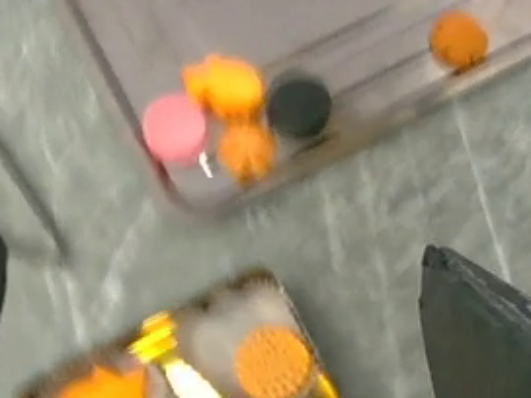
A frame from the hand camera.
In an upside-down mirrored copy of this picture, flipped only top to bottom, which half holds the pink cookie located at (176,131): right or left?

Left.

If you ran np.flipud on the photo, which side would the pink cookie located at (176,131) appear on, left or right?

Left.

